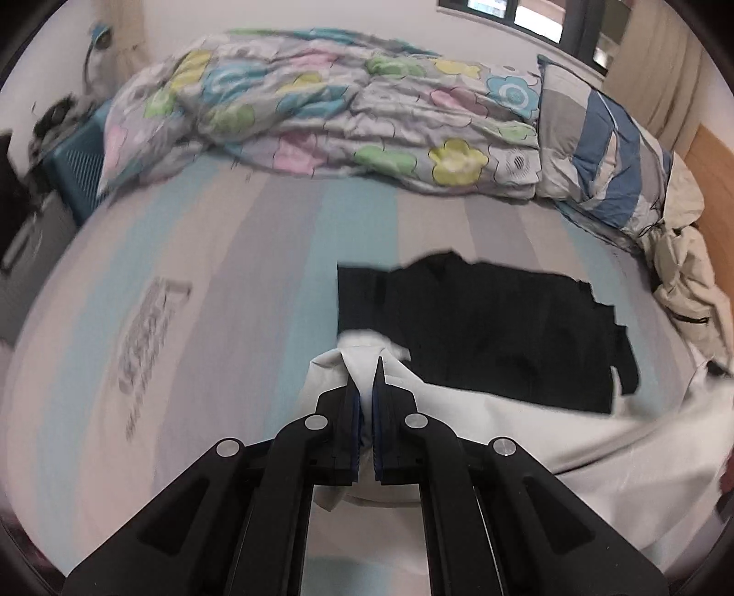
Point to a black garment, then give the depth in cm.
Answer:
[496,330], 28.6 cm

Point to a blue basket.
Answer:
(78,165)

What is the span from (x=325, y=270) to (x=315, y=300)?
60 mm

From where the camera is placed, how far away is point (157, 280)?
395 millimetres

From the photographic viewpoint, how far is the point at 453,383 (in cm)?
27.7

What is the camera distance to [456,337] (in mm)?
309

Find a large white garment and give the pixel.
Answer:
(574, 440)

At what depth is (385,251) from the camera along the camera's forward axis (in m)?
0.47

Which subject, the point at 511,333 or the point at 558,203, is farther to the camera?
the point at 558,203

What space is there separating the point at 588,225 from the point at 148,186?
1209 mm

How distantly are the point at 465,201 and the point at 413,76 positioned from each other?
0.31 meters

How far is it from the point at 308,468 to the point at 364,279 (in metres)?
0.31

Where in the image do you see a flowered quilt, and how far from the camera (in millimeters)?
(321, 115), 487 millimeters

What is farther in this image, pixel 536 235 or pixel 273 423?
pixel 536 235

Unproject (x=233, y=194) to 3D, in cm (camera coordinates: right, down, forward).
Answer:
(-28.3, -23.1, 53.9)

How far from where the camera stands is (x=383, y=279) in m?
0.37

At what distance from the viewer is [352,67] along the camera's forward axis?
18.90 inches

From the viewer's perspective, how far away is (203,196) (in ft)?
1.75

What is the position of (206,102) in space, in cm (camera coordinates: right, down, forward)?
(-35.3, -44.6, 44.2)

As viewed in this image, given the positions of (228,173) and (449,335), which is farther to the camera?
(228,173)

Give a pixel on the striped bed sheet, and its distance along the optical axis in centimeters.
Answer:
[230, 284], 40.4 centimeters

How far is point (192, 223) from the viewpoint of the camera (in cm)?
48.2
